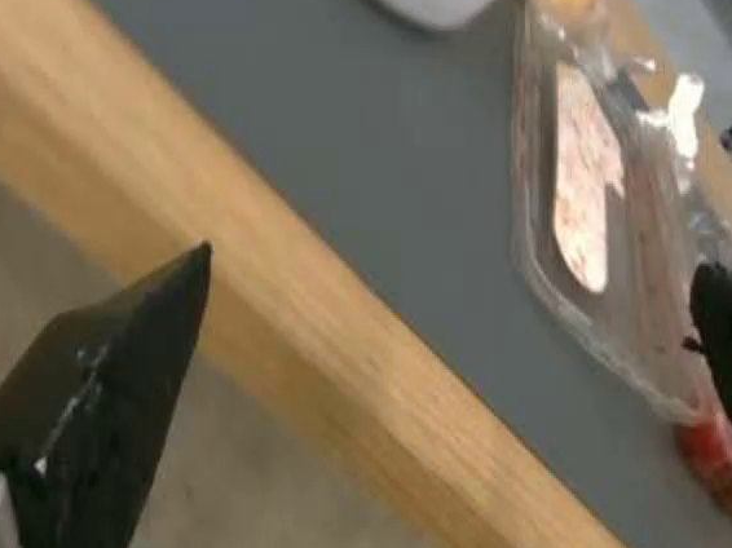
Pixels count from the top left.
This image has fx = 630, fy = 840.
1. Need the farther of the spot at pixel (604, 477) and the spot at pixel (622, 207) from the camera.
spot at pixel (622, 207)
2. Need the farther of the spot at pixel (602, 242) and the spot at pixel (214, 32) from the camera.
spot at pixel (602, 242)
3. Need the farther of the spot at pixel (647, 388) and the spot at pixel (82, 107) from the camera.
spot at pixel (647, 388)
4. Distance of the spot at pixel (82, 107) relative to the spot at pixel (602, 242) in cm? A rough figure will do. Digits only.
24
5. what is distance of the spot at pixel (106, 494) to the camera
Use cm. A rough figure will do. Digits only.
9
